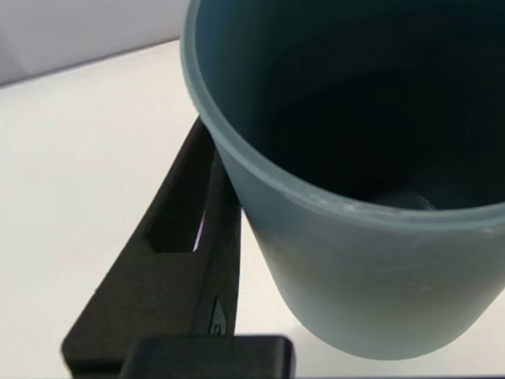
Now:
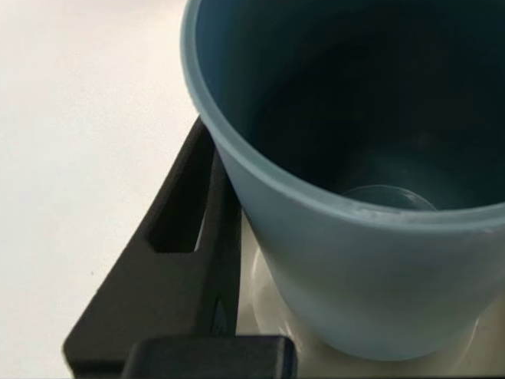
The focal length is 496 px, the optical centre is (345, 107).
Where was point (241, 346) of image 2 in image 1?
on the gripper
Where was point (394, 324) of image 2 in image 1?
on the gripper
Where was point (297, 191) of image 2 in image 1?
on the gripper
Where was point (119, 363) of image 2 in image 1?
on the gripper
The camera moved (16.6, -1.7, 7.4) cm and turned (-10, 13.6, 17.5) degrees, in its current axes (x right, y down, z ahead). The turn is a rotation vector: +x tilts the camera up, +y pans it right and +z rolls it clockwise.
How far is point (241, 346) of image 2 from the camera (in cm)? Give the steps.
Same point in image 1: it moves with the camera, so can't triangulate
Depth by eye ≈ 6.4 cm
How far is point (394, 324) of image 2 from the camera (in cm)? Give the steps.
Same point in image 1: it moves with the camera, so can't triangulate
Depth by eye ≈ 10.0 cm
